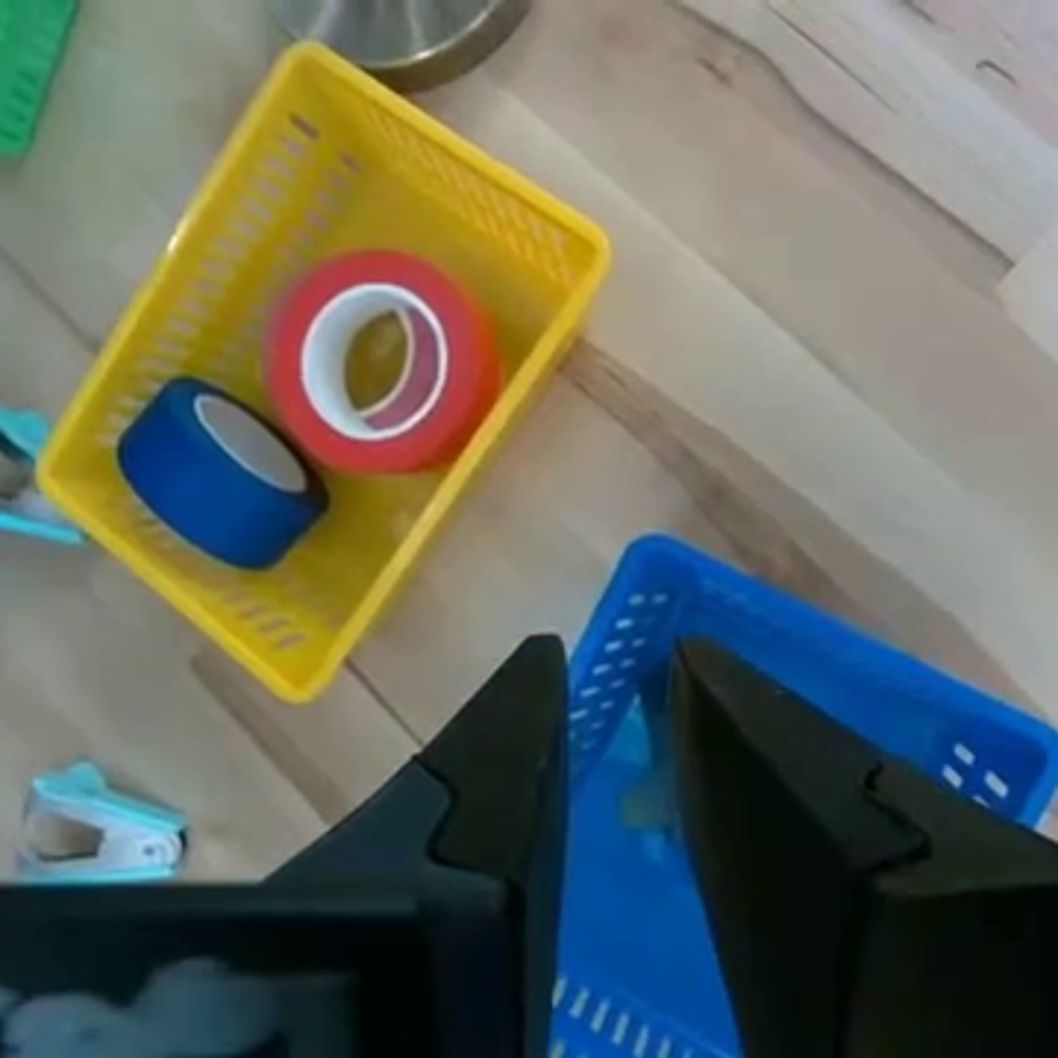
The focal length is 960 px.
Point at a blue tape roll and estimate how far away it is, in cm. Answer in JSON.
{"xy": [221, 480], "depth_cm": 27.2}
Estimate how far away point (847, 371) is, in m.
0.28
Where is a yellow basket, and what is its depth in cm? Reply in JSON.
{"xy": [348, 174], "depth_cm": 30.5}
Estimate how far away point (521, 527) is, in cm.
30.8
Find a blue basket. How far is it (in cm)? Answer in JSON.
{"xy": [642, 1003], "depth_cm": 29.3}
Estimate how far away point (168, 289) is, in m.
0.28
